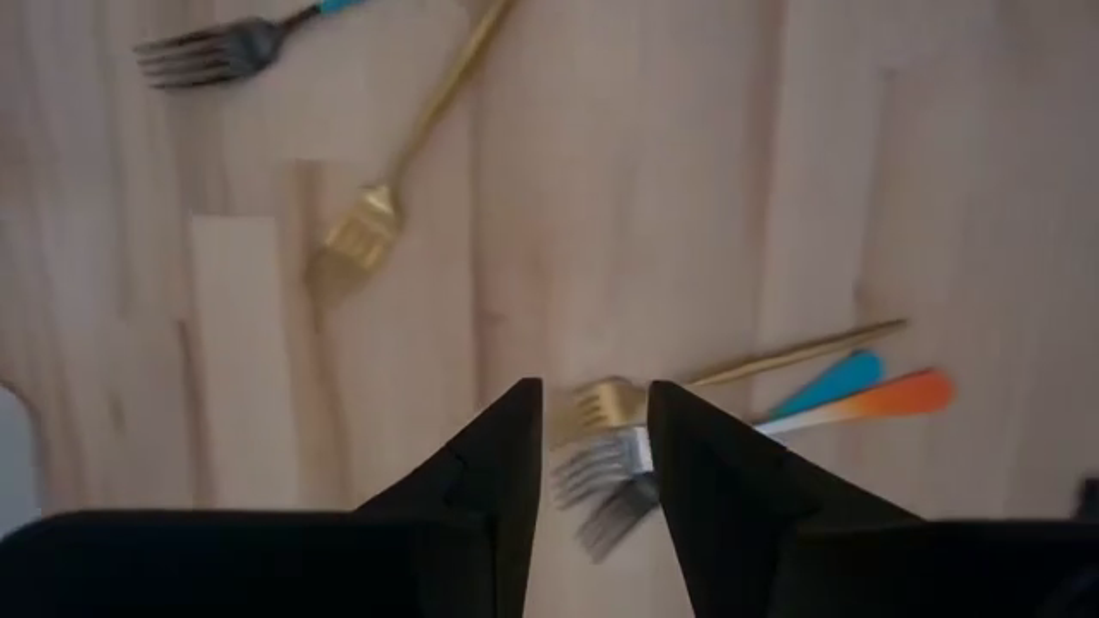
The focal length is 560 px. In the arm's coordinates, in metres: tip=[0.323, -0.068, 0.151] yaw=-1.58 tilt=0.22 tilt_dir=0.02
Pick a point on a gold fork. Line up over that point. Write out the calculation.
Gold fork: pixel (608, 402)
Going straight down, the gripper lands at: (577, 312)
Error right in the image ≈ 0.014 m
Error up in the image ≈ -0.045 m
Image right, in the arm's axes = (cos(yaw), sin(yaw)) = (cos(-1.58), sin(-1.58)) = (-0.009, -1.000)
Image up, in the arm's axes = (-sin(yaw), cos(yaw)) = (1.000, -0.009)
Move = error right × image right + error up × image up = 0.014 × (-0.009, -1.000) + (-0.045) × (1.000, -0.009) = (-0.045, -0.014) m
Target = tip + move = (0.323, -0.068) + (-0.045, -0.014) = (0.278, -0.082) m
Length of the move = √((-0.045)² + (-0.014)²) = 0.047 m
Already lined up (within 0.02 m)? 0.047 ≥ 0.02, so no
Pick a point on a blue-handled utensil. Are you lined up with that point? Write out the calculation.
Blue-handled utensil: pixel (218, 54)
Going straight down, the gripper lands at: (577, 312)
Error right in the image ≈ -0.158 m
Error up in the image ≈ 0.117 m
Image right, in the arm's axes = (cos(yaw), sin(yaw)) = (cos(-1.58), sin(-1.58)) = (-0.009, -1.000)
Image up, in the arm's axes = (-sin(yaw), cos(yaw)) = (1.000, -0.009)
Move = error right × image right + error up × image up = -0.158 × (-0.009, -1.000) + 0.117 × (1.000, -0.009) = (0.118, 0.157) m
Target = tip + move = (0.323, -0.068) + (0.118, 0.157) = (0.441, 0.089) m
Length of the move = √(0.118² + 0.157²) = 0.196 m
Lined up (within 0.02 m)? 0.196 ≥ 0.02, so no
